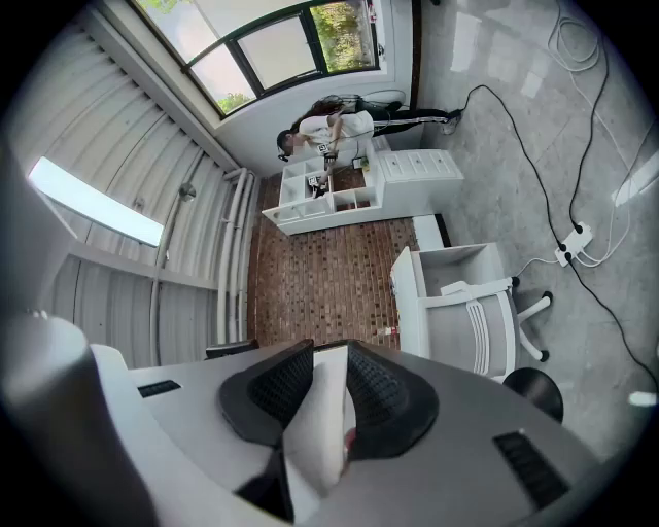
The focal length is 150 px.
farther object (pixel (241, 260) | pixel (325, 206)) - Pixel (241, 260).
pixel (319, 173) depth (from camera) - 175cm.
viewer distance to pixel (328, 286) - 167cm.
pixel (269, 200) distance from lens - 220cm.
